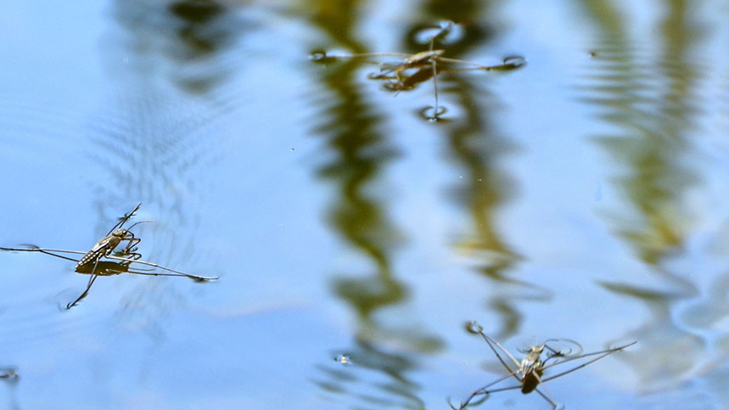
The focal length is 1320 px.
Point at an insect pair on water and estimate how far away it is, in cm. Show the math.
Position in the image: (109, 257)
Endpoints: (0, 249), (215, 276)
Size in pixels = sqrt((215 - 0)^2 + (276 - 249)^2) = 217 px
Real size ≈ 2.1 cm
Distance = focal length * real size / size in pixels = 1320 * 2.1 / 217 = 12.8 cm
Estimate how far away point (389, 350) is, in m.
0.123
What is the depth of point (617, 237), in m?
0.132
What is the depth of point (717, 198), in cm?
13.4
